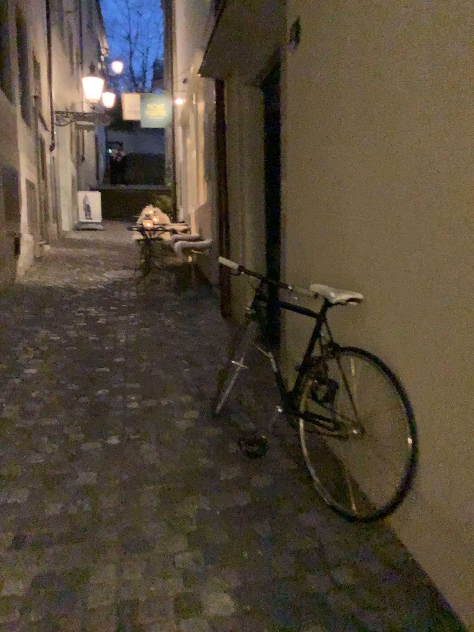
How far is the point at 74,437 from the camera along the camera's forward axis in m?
2.71

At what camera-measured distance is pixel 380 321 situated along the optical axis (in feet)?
6.64

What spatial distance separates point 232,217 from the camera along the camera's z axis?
4.60 m

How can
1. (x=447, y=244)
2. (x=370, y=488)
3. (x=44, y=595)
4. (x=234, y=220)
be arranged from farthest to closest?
1. (x=234, y=220)
2. (x=370, y=488)
3. (x=44, y=595)
4. (x=447, y=244)

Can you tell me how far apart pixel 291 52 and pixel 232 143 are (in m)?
1.45

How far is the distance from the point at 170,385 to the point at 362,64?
2227 mm

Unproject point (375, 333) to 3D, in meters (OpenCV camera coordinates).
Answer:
(0.56, 0.10, 2.08)

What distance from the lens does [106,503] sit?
2148mm

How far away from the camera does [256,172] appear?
441cm

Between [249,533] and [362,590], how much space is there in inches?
18.3

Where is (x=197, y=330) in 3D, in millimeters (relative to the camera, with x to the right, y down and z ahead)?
(-351, 199, 4723)

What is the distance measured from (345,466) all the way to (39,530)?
1293mm

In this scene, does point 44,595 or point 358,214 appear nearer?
point 44,595

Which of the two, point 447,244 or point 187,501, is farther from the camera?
point 187,501

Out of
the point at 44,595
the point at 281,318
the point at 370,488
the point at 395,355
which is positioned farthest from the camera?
the point at 281,318

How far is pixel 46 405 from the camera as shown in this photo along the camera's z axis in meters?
3.09

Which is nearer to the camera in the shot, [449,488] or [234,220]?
[449,488]

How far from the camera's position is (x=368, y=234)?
6.91ft

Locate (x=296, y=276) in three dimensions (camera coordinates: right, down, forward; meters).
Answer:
(0.37, -0.20, 3.15)

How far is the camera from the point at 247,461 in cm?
246

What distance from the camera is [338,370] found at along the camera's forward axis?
2.31m

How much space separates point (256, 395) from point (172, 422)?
23.9 inches

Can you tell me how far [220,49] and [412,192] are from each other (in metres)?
2.96
